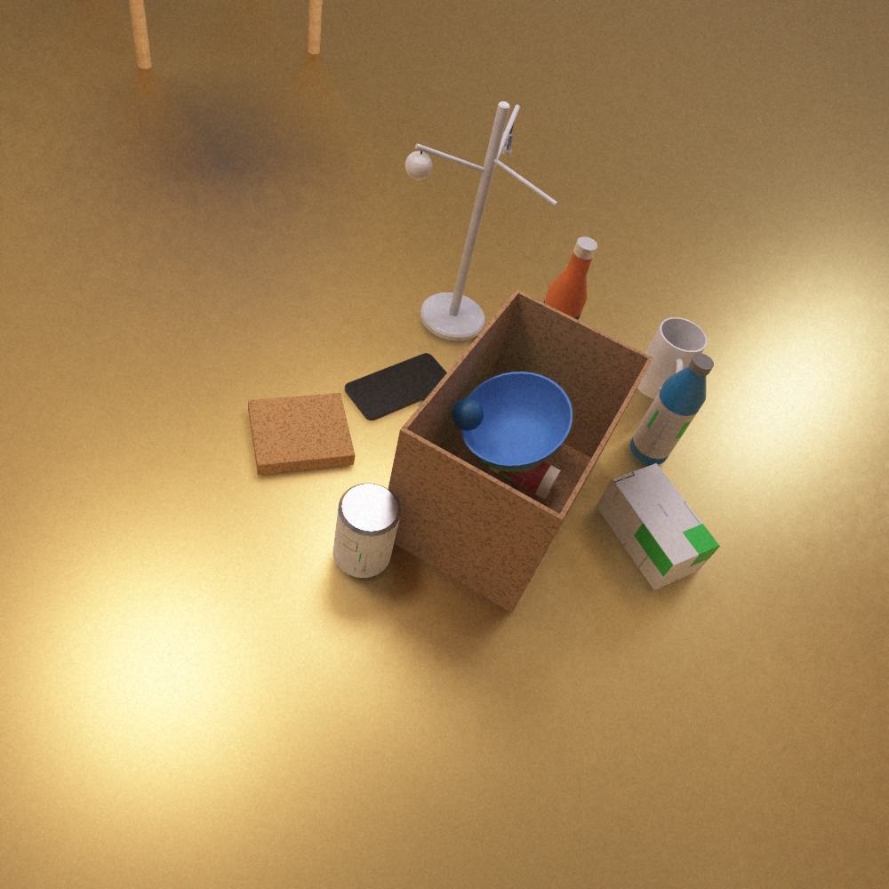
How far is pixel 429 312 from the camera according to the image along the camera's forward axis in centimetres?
127.5

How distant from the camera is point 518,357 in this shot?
1096mm

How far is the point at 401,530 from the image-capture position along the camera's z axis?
97.9 cm

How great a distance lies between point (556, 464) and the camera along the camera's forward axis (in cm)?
113.6

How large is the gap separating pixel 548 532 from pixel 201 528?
0.44 m

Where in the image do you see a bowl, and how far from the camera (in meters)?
(519, 420), 1.018 meters

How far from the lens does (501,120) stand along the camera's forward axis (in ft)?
3.32

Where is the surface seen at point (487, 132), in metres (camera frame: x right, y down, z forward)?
(0.094, -0.679, 1.684)

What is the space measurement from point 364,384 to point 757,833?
2.510 feet

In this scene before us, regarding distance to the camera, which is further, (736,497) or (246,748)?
(736,497)

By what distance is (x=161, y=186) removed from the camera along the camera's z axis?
4.522ft

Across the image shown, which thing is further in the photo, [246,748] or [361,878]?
[246,748]

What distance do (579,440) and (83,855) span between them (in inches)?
31.02

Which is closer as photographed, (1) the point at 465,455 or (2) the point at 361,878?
(2) the point at 361,878

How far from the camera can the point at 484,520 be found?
0.88m

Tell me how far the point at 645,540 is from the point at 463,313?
49.6cm

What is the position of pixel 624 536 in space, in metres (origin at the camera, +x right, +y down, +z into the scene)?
(0.247, 0.126, 1.061)

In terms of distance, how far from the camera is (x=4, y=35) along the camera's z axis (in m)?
1.59

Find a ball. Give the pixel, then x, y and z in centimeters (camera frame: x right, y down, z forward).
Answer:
[467,414], at (2.8, -3.6, 93.9)
